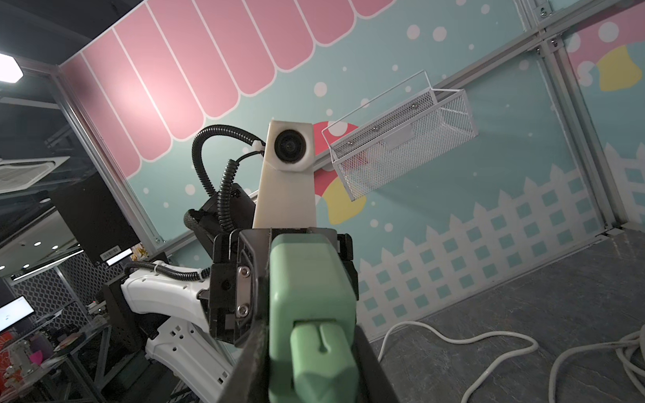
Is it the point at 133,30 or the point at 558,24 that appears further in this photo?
the point at 133,30

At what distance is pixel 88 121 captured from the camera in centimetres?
65.7

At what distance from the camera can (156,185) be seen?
26.91 inches

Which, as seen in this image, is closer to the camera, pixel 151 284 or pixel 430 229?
pixel 151 284

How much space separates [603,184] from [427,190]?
36.3cm

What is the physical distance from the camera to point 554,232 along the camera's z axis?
65.5 cm

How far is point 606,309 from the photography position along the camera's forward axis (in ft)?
1.48

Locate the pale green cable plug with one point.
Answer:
(320, 360)

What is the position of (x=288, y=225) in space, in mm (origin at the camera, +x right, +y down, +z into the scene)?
(-27, 17, 200)

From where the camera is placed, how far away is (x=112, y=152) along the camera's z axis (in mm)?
672

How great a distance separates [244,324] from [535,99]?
2.414 ft

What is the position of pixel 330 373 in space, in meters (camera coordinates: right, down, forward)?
(0.002, 0.038, 0.064)

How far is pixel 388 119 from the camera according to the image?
1.950 ft

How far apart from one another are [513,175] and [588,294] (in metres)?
0.26

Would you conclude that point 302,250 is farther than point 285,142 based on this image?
No

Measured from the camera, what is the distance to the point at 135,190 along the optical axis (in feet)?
2.26

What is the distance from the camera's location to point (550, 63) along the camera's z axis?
0.56m

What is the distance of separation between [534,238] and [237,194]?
2.366 ft
